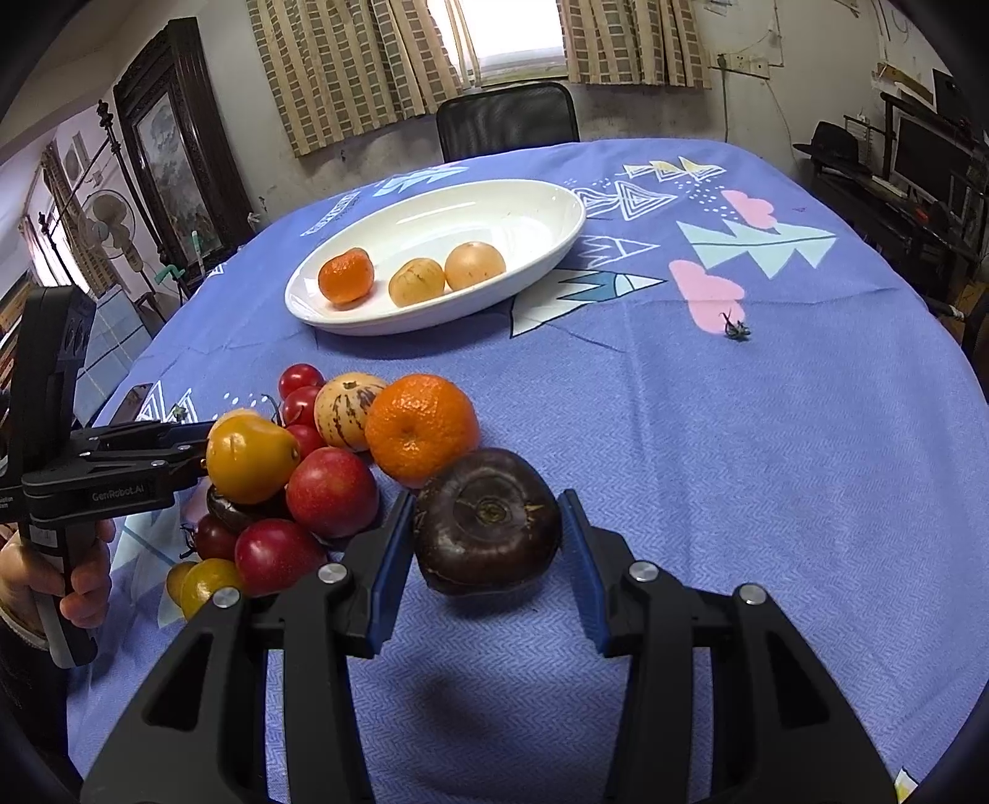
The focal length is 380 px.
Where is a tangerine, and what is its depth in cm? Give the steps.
Position in the image: (421, 427)
Edge pixels: (373, 459), (464, 393)
Size in the image = √((464 − 373)² + (459 − 393)²) = 112 px
True size ≈ 4.4 cm
Distance from the camera = focal length × true size / size in the image = 380 × 4.4 / 112 = 14.9 cm
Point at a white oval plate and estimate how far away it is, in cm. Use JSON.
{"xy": [495, 211], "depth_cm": 34.4}
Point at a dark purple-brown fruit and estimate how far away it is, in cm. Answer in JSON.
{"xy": [489, 526], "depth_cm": 10.6}
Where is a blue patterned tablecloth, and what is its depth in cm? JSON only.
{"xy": [742, 464], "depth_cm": 13.2}
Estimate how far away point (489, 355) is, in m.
0.213
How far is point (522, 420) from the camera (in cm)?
17.7
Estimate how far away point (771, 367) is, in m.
0.159
